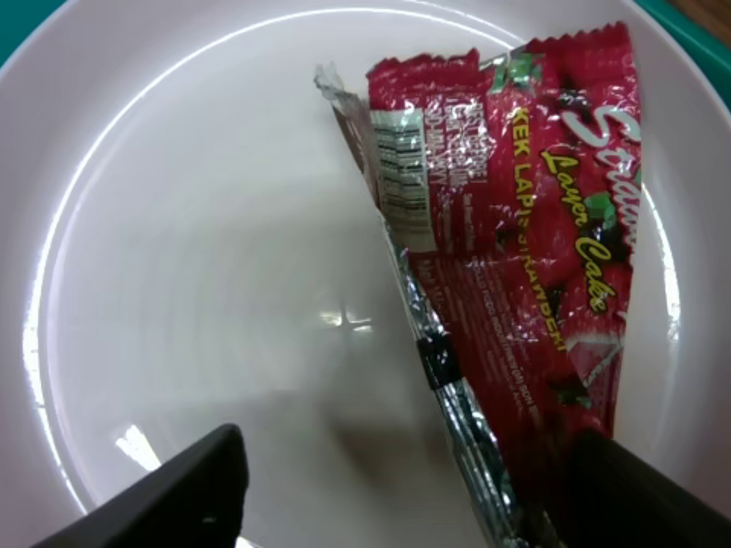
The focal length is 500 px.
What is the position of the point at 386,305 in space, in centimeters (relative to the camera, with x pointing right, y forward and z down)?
(0.5, 12.0, 0.8)

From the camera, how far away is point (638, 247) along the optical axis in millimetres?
107

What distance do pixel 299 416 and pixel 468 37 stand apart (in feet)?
0.33

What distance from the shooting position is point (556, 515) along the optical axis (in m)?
0.08

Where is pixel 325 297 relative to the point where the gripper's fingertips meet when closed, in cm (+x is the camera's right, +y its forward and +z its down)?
(-1.7, 2.8, -2.9)

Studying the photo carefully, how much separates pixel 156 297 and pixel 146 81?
52 mm

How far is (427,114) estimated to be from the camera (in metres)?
0.10

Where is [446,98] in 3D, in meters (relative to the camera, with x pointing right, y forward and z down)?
(0.016, 0.095, -0.034)

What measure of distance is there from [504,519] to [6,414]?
0.11m

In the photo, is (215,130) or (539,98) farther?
(215,130)

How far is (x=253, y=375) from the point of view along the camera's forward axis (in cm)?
12.4

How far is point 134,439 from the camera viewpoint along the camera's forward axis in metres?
0.13

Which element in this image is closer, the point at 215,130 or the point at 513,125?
the point at 513,125

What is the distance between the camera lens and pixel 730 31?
0.384 feet

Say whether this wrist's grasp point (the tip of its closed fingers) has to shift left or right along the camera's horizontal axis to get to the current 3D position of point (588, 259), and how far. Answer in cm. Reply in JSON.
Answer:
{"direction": "right", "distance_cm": 3.4}

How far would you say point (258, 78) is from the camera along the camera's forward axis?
0.12 m

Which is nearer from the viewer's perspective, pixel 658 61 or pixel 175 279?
pixel 658 61

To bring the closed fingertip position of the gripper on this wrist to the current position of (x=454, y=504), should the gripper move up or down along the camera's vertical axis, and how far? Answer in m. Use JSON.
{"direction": "down", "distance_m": 0.021}

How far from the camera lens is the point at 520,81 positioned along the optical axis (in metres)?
0.09

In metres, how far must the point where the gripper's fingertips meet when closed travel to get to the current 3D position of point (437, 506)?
0.03

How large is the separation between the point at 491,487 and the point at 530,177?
5.7cm

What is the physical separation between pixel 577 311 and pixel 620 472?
29mm

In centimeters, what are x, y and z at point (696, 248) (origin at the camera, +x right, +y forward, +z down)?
(7.2, 10.2, -0.5)

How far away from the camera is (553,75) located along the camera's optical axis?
94 millimetres

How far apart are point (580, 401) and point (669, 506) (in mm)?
25
